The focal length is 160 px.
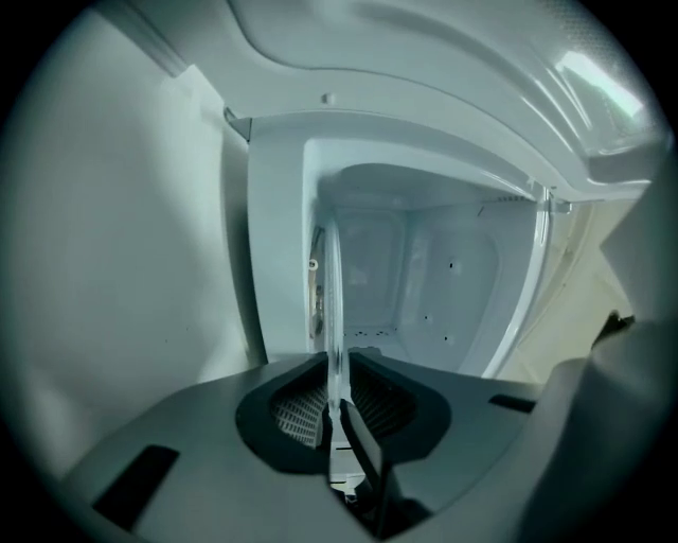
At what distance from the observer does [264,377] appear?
2.59 inches

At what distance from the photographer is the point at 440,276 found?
23.5 centimetres

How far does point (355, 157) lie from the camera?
7.6cm

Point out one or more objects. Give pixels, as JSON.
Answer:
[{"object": "plate", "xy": [334, 307]}]

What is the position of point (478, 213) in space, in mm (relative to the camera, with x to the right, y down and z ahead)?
(151, -64, 137)

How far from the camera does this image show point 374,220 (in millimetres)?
307

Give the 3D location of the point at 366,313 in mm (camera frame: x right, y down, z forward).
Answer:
(58, 94, 356)

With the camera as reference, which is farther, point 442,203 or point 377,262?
point 377,262

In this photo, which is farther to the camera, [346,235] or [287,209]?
[346,235]

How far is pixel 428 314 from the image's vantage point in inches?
10.27

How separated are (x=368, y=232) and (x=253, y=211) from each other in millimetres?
270

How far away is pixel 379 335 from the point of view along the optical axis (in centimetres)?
33.7

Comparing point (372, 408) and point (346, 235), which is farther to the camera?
point (346, 235)

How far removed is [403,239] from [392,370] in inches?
11.45

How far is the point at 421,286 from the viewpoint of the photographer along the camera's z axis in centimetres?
29.0

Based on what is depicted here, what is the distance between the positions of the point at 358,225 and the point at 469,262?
8.09 inches

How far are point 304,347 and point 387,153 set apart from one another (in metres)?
0.124

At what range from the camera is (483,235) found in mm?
136
